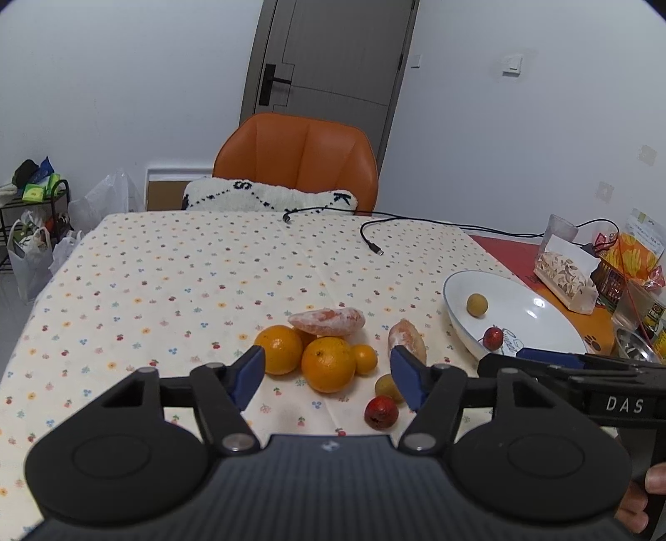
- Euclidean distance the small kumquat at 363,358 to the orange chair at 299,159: 77.7 centimeters.
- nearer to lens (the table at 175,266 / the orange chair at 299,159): The table.
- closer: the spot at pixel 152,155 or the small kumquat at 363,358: The small kumquat at 363,358.
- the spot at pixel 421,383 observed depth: 10.3 centimeters.
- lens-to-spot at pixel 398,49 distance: 143.4 centimeters.
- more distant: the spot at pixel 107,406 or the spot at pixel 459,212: The spot at pixel 459,212.
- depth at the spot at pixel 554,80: 70.1 centimeters.
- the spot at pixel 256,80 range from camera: 132.9 centimeters.
